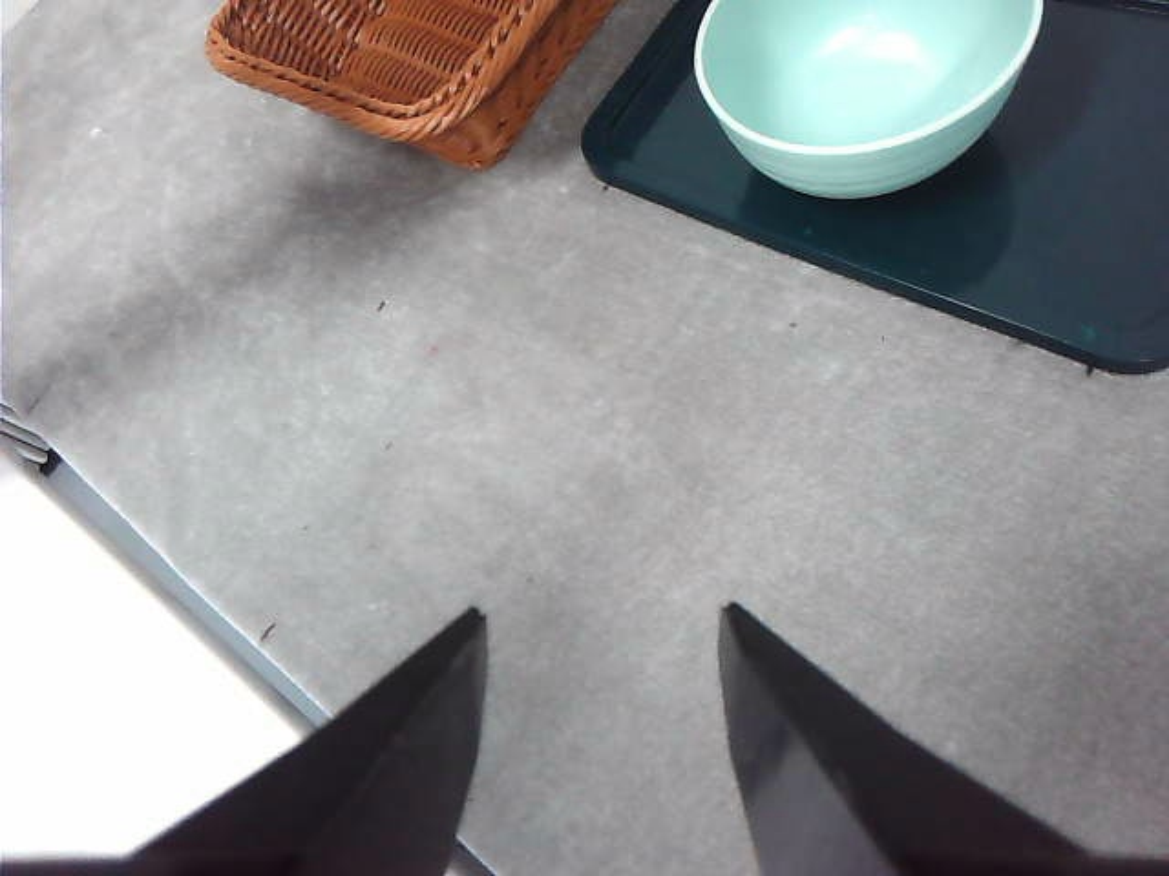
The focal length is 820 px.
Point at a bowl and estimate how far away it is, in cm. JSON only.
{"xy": [850, 99], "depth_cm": 35.4}
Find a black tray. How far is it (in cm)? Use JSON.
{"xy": [1036, 241], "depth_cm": 30.5}
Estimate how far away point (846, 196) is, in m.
0.308
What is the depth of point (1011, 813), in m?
0.071
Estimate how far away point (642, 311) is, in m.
0.351
